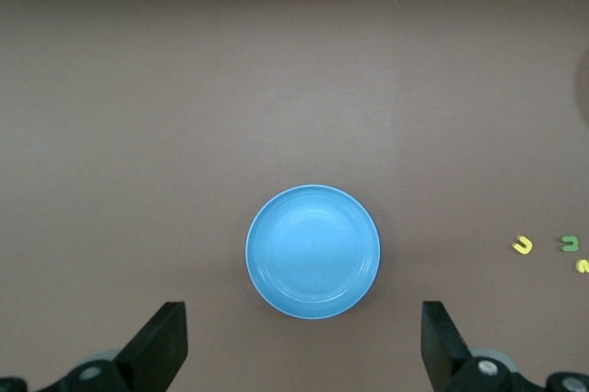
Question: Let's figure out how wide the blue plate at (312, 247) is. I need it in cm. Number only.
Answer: 20

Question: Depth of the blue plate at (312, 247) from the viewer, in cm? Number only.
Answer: 60

